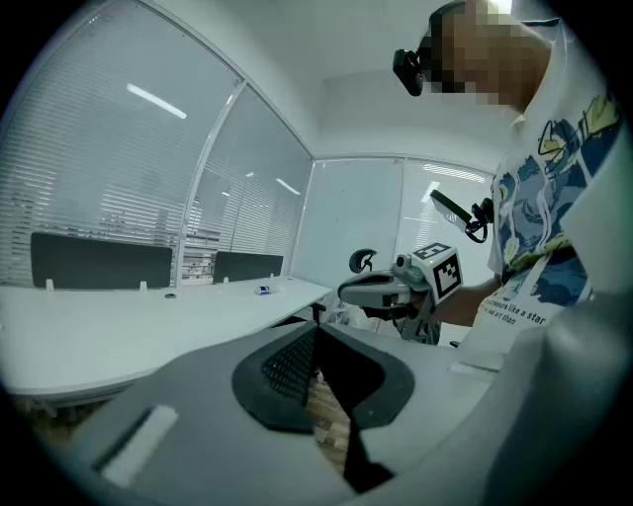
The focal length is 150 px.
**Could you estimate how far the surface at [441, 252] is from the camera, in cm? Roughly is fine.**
18

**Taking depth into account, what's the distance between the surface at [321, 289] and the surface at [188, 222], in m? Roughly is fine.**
1.24

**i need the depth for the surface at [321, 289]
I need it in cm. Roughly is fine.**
147

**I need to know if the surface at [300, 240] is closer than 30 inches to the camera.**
No

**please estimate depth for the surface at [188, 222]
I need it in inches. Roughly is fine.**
29

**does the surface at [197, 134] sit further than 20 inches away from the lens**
Yes

